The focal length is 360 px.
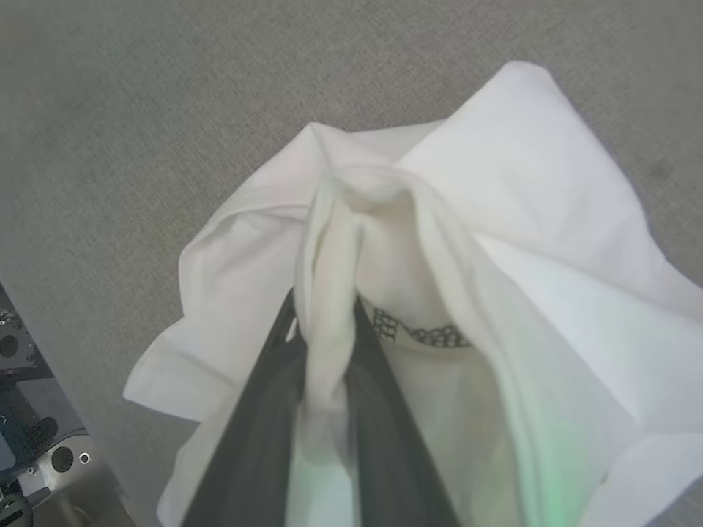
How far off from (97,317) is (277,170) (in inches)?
4.77

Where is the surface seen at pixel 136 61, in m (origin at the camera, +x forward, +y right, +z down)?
(0.187, -0.120, -0.113)

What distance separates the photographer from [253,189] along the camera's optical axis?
0.170 metres

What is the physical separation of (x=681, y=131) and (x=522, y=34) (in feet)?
0.294

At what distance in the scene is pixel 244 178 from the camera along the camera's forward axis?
0.176 metres

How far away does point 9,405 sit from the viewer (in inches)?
21.97

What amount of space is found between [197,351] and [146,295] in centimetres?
4.1

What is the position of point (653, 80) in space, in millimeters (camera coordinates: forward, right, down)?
(192, 150, -92)

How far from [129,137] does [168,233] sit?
0.060 m

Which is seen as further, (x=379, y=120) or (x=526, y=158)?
(x=379, y=120)

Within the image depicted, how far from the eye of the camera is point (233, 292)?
6.62 inches

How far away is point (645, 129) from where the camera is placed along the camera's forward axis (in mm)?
186

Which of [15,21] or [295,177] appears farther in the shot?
[15,21]

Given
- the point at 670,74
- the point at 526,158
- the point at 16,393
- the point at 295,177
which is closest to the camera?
the point at 526,158

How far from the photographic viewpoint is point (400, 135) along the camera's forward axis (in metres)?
0.175

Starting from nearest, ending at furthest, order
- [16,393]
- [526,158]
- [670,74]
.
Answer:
[526,158] → [670,74] → [16,393]

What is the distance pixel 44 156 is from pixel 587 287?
0.275m

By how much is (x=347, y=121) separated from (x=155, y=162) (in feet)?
0.335

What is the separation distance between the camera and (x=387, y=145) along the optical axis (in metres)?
0.171

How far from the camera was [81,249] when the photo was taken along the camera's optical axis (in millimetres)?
178

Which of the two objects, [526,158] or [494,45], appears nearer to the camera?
[526,158]

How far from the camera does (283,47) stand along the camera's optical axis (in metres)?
0.186

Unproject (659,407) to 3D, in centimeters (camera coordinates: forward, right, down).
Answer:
(15.2, 12.0, 5.6)
